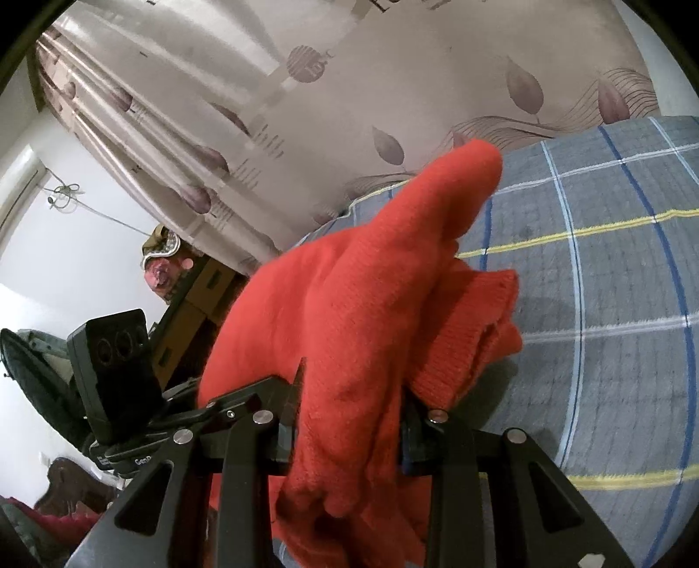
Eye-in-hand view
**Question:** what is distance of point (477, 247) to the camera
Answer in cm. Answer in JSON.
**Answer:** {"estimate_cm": 28.5}

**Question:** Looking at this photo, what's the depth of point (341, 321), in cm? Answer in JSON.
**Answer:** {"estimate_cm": 9.0}

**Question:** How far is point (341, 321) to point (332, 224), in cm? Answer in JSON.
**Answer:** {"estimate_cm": 61.7}

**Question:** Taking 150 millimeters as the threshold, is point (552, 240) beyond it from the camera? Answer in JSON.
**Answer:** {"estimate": true}

